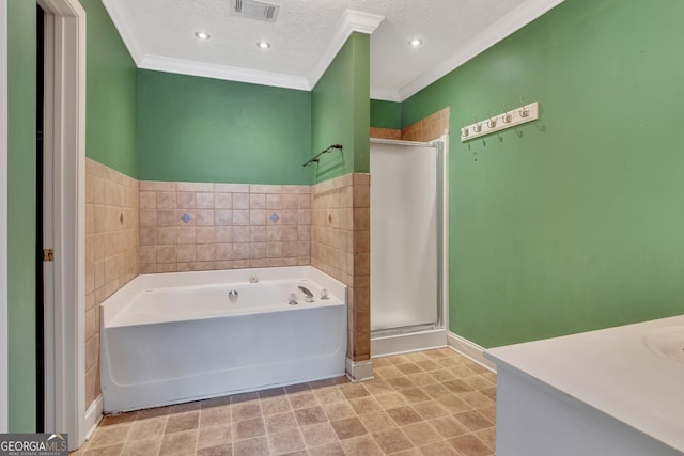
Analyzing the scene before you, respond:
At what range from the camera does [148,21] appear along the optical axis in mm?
2344

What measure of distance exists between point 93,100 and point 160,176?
3.74 ft

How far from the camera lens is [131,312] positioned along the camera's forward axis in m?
2.28

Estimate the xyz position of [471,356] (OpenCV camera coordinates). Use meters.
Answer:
(1.07, 1.06, 2.66)

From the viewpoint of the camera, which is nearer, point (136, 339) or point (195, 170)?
point (136, 339)

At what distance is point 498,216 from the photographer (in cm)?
239

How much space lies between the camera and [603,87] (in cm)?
171

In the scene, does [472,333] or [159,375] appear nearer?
[159,375]

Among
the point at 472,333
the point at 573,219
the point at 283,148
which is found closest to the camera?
the point at 573,219

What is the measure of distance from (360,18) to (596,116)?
1.60 meters

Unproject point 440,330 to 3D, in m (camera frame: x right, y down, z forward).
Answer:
(0.90, 0.93, 2.92)

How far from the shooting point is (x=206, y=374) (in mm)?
2098

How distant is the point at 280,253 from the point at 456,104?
2.17 meters

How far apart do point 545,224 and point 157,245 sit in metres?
3.12

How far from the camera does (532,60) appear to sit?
82.1 inches

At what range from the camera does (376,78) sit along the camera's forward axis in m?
3.23

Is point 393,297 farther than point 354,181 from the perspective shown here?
Yes

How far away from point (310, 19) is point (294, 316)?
212 centimetres

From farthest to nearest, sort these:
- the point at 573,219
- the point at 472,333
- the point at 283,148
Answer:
the point at 283,148
the point at 472,333
the point at 573,219

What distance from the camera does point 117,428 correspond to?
70.6 inches

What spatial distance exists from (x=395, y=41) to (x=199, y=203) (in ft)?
7.35

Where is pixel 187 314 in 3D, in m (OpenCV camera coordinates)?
(-1.03, 0.58, 2.15)

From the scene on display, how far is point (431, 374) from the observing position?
2.42m
